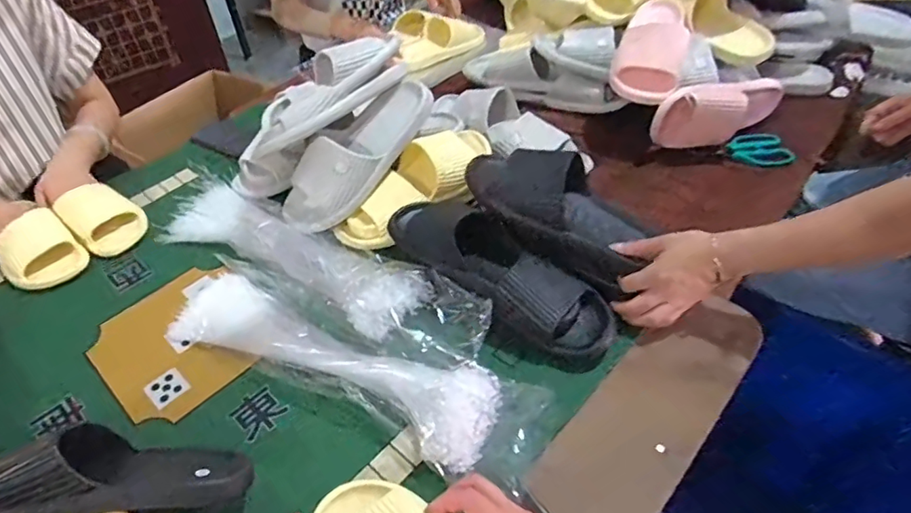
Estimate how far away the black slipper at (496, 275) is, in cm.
65.0
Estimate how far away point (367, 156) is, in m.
0.744
